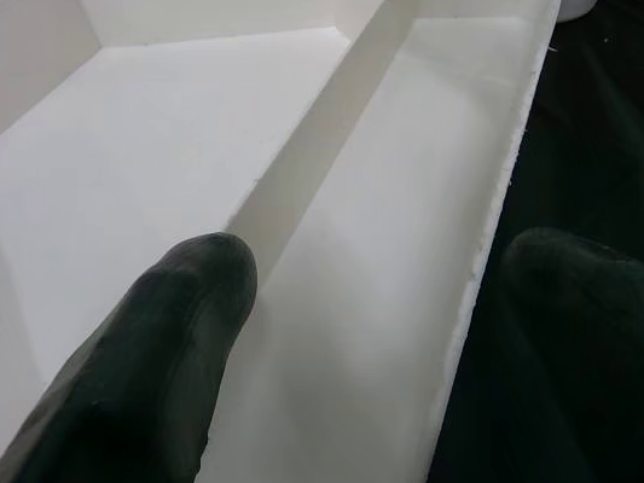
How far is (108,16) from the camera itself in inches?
8.98

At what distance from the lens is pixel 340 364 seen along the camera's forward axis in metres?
0.126

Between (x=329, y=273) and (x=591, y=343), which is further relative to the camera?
(x=329, y=273)

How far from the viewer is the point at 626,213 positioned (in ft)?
0.567

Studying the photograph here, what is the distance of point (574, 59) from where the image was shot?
0.222 metres

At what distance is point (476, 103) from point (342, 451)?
0.142m

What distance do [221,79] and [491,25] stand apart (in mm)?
128

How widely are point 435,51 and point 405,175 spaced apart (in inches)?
3.19

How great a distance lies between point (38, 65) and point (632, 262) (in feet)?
0.777

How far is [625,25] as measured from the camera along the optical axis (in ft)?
0.769

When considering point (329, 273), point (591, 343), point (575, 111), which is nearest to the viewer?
point (591, 343)

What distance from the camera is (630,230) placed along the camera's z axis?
0.553ft

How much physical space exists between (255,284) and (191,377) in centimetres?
3.7

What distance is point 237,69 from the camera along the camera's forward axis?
21.4 centimetres

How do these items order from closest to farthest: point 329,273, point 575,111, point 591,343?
point 591,343, point 329,273, point 575,111

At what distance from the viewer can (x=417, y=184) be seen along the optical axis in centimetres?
16.6

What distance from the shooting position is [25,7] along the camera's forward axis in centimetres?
20.3

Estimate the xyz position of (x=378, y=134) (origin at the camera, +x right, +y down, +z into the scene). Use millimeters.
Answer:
(21, -39, 176)

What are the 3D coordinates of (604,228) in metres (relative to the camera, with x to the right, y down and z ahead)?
(0.102, -0.005, 0.169)

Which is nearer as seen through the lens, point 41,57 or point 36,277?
point 36,277

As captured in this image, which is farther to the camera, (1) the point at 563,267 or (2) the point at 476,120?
(2) the point at 476,120

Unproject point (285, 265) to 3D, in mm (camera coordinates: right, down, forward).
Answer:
(-10, 7, 144)

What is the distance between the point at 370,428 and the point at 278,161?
0.237 feet
